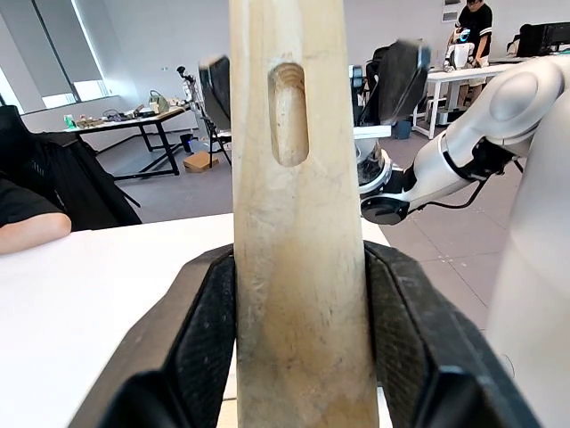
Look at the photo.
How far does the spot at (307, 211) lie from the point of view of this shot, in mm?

78 mm

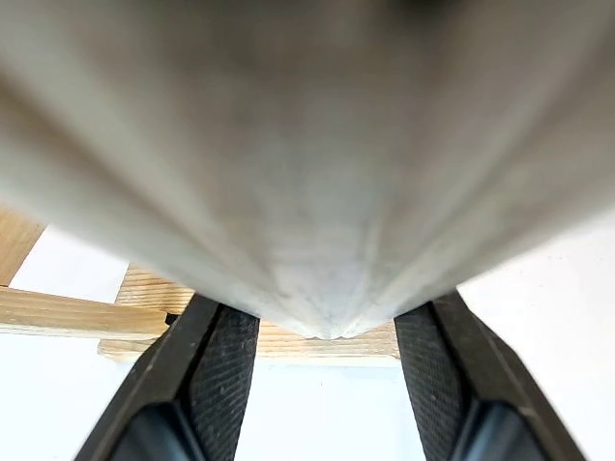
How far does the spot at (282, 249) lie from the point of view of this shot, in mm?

61 mm

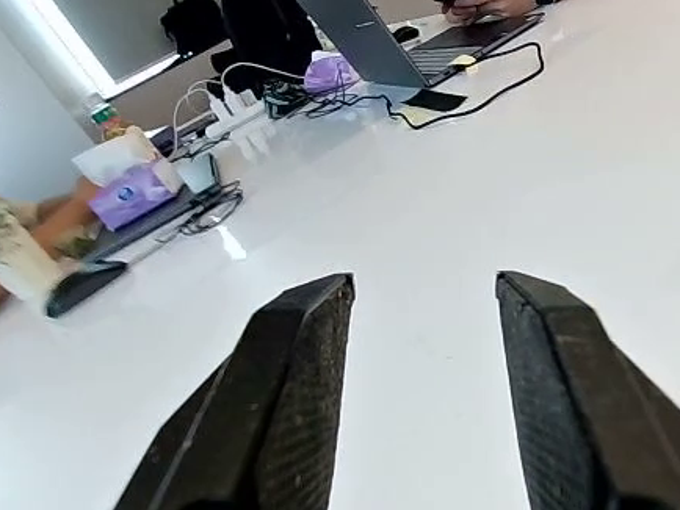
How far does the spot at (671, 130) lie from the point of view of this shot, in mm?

325 mm

